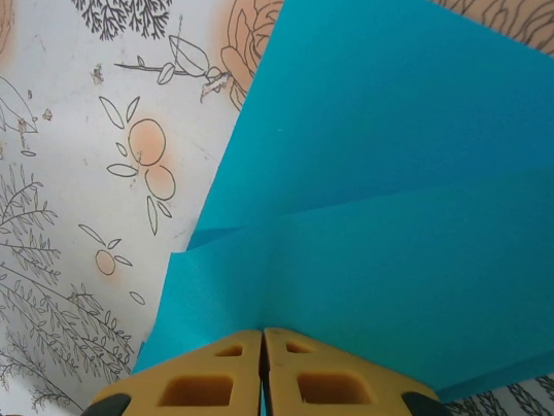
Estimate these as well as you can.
how far between point (x=217, y=382) and point (x=523, y=389)
Measure in inches. Number only. 2.0
please estimate depth for point (x=523, y=389)
Measure in inches. Number only. 2.7
Along the viewing direction, how far away is point (x=217, y=382), in inches? Number only. 2.8
how far is it point (x=60, y=38) to point (x=243, y=103)
Measure in inches. Number only. 2.3
